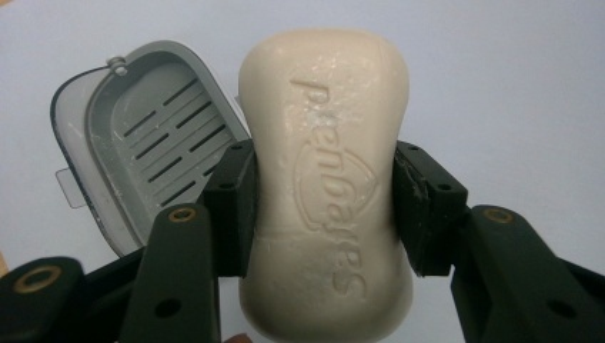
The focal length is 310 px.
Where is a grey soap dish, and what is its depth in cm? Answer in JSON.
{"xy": [146, 117], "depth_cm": 18.1}
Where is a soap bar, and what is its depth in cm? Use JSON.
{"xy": [326, 285], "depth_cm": 8.4}
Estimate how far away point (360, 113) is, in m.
0.086
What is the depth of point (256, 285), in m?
0.089
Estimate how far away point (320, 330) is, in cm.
8.3
